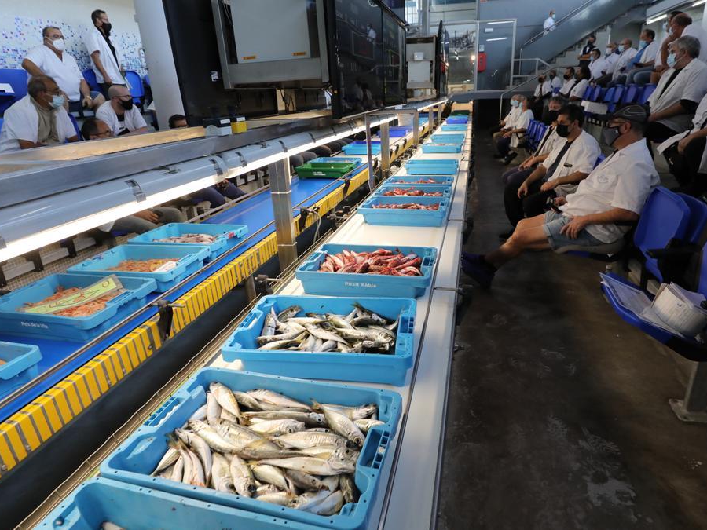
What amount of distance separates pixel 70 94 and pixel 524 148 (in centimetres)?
1050

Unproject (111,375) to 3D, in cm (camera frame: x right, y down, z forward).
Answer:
(-110, 51, 206)

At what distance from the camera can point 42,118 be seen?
12.7 feet

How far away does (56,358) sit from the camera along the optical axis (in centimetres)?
204

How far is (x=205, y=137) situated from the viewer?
1.77 metres

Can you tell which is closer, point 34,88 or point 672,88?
point 34,88

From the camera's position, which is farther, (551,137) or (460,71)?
(460,71)

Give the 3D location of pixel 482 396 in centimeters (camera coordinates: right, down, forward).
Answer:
(86, 87, 288)

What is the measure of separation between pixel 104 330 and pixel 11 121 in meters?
2.68

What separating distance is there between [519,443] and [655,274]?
1.40 metres

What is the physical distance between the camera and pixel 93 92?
6781 mm

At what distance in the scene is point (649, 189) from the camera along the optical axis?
309 centimetres

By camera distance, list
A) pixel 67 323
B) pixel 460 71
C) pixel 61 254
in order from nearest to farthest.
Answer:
pixel 67 323, pixel 61 254, pixel 460 71

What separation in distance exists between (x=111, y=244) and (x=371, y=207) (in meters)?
2.22

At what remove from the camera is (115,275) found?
101 inches

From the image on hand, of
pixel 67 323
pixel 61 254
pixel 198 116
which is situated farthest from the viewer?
pixel 61 254

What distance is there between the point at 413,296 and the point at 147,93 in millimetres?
8391

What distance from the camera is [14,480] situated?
6.73 feet

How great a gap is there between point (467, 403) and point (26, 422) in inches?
89.3

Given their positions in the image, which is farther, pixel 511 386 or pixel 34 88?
pixel 34 88

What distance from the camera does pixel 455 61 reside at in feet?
51.9

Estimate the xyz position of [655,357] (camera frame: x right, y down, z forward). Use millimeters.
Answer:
(2197, 674, 3104)

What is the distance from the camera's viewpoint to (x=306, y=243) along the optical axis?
4.57 m
